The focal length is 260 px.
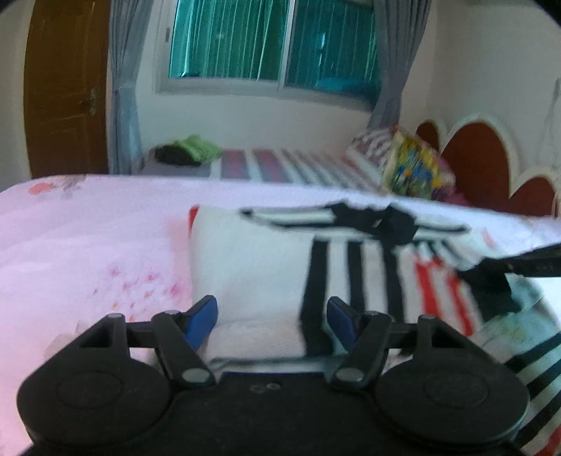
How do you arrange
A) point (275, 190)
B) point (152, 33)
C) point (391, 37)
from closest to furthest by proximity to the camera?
1. point (275, 190)
2. point (152, 33)
3. point (391, 37)

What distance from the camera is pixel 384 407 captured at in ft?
0.151

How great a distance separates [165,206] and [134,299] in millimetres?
157

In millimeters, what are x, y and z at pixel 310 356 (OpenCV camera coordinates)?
(21, 72, 146)

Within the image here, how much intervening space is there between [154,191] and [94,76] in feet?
5.134

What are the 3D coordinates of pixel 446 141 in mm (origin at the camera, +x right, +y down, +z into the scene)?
(1156, -663, 1393)

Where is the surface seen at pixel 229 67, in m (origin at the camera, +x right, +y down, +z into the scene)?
(-0.294, -1.096, 1.381)

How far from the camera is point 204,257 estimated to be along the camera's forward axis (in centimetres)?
20.8

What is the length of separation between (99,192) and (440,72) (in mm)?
2182

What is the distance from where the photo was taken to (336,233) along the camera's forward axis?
0.281m

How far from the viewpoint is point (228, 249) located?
220 millimetres

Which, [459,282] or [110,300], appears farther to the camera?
[459,282]

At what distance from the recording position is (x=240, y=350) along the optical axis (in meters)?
0.143

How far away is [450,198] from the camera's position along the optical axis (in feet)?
4.047

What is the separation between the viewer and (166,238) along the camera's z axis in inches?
9.11

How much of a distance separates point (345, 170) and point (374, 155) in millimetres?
199

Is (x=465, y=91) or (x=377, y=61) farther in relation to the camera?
(x=377, y=61)

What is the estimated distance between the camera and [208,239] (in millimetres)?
224

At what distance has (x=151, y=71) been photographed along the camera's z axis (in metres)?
1.212

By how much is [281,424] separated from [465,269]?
1.030 feet

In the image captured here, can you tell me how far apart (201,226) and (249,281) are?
7.7 cm

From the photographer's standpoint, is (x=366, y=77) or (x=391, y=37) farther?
(x=366, y=77)

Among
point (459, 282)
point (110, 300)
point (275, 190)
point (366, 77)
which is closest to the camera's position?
point (110, 300)
